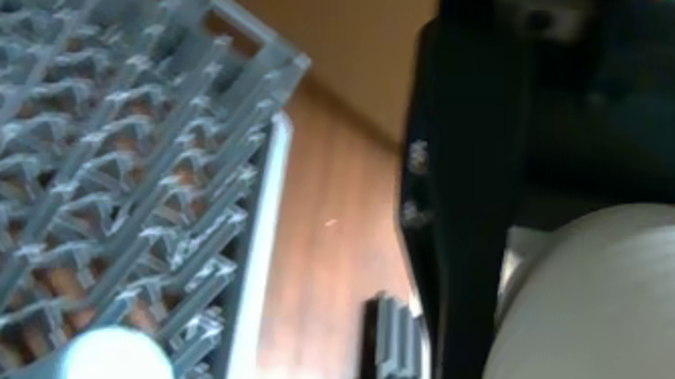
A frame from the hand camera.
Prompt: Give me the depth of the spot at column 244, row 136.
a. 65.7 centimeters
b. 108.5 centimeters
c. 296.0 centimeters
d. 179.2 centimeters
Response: a.

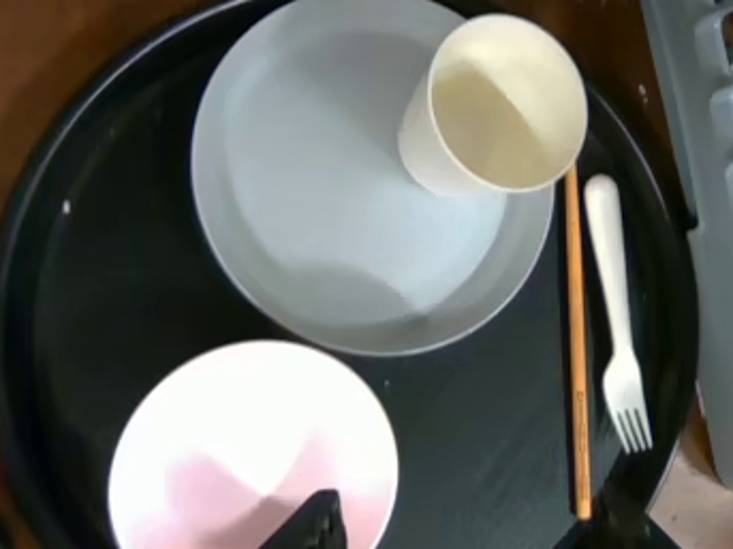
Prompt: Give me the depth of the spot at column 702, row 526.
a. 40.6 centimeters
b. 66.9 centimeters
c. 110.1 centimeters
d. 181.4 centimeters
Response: a.

